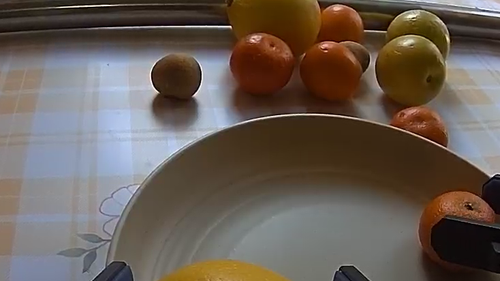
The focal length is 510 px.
In camera terms, the target is the round cream ceramic plate seen at [302, 196]: what left/right, up/down and forward/back move should the orange seen at [260, 61] make to get there? Roughly is fine.
Answer: 0.02m right / 0.07m down / 0.05m back
Is the orange seen at [260, 61] under 0.017m across? True or false?
Answer: False
